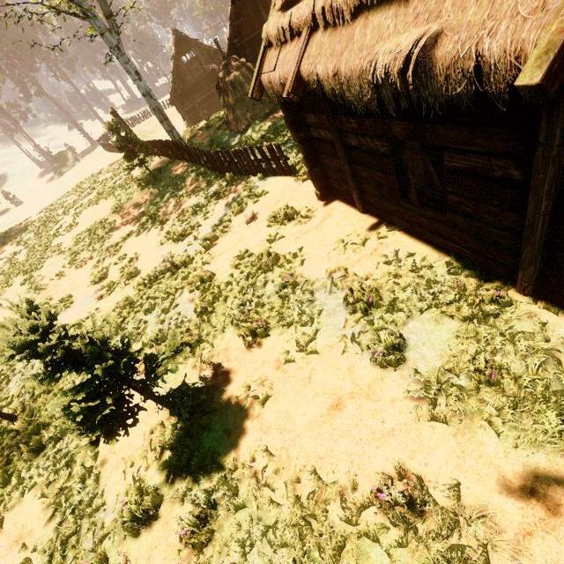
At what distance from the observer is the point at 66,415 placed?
371cm

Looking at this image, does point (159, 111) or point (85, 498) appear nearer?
point (85, 498)

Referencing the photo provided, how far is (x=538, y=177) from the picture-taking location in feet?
9.84

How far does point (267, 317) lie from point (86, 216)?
17924 mm

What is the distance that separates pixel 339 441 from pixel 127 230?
1551 centimetres

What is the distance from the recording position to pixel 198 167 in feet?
51.6

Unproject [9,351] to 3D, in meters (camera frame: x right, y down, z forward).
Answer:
(-3.27, 0.83, 3.38)

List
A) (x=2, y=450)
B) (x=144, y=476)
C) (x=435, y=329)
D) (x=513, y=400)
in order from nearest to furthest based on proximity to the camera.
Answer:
(x=513, y=400)
(x=435, y=329)
(x=144, y=476)
(x=2, y=450)

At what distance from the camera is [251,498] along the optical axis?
4.21m

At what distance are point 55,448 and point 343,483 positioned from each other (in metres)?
6.67

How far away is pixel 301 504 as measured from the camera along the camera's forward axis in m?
3.84

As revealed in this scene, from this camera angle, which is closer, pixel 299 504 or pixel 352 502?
pixel 352 502

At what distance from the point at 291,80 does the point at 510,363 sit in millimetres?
5658

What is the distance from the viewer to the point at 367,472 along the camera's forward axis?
12.4 feet

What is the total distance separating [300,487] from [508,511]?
2.44 metres

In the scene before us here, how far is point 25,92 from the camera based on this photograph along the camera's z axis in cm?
6088

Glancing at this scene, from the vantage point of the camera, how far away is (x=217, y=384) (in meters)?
5.92

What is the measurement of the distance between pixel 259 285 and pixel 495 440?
5246mm

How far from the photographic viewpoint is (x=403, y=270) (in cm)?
550

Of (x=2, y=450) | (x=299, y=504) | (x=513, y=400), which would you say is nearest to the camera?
(x=513, y=400)

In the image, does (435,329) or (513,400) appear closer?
(513,400)

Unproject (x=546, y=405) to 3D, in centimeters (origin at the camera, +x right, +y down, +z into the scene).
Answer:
(311, 146, 332)

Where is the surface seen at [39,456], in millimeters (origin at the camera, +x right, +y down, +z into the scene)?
(-5626, 4054, 6535)
